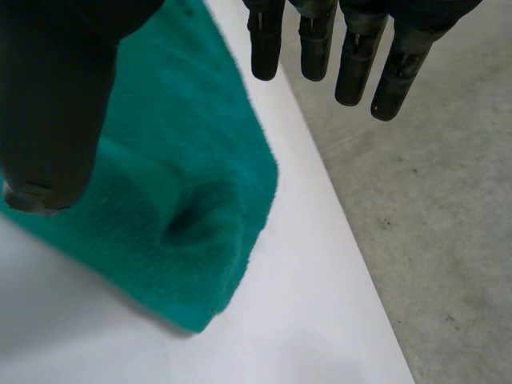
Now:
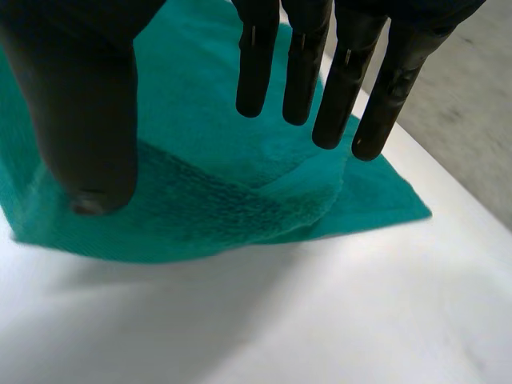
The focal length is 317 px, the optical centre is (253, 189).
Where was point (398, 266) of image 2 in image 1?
[294, 347]
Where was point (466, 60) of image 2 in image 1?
[409, 185]
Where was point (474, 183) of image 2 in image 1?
[382, 284]
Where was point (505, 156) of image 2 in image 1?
[410, 271]
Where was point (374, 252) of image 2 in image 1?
[280, 330]
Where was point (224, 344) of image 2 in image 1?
out of view
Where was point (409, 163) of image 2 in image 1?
[337, 253]
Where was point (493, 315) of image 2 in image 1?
out of view
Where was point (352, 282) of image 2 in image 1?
[255, 353]
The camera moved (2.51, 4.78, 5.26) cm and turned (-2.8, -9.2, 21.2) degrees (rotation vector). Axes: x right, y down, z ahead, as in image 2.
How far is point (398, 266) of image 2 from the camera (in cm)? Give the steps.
Same point in image 1: (294, 347)
Lens distortion: small
With the camera's turn undone = (294, 347) rotated by (2.8, 9.2, -21.2) degrees = (399, 300)
Shift in y = 300 - 266 = 34 px
Pixels from centre = 300 - 189 = 111 px
Depth = (focal length * move down - pixels from centre * move ahead) / shift = (317 * 4.78 - 111 * 5.26) / 34 = (1515.26 - 583.86) / 34 = 931.4 / 34 = 27.4 cm
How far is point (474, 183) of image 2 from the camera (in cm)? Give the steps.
Same point in image 1: (382, 284)
Lens distortion: small
With the camera's turn undone = (382, 284) rotated by (2.8, 9.2, -21.2) degrees = (469, 209)
Shift in y = 209 - 183 = 26 px
Pixels from centre = 209 - 189 = 20 px
Depth = (focal length * move down - pixels from centre * move ahead) / shift = (317 * 4.78 - 20 * 5.26) / 26 = (1515.26 - 105.2) / 26 = 1410.06 / 26 = 54.2 cm
